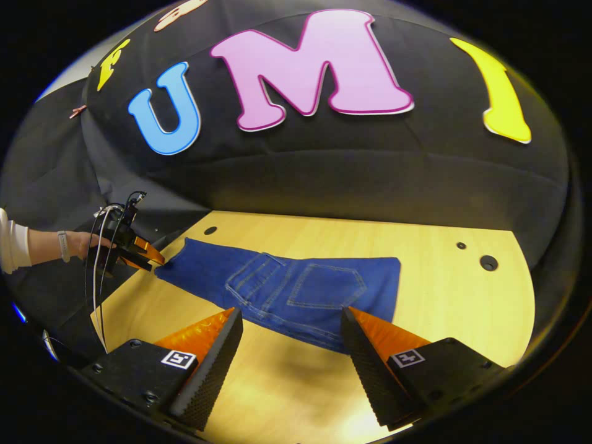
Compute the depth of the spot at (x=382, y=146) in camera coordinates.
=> 332 millimeters
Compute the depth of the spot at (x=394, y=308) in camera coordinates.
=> 269 millimeters
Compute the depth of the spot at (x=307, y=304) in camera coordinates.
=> 314 millimeters
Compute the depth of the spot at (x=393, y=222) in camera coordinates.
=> 466 millimeters
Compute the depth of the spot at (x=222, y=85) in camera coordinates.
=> 332 millimeters
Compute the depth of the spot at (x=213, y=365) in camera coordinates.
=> 66 millimeters
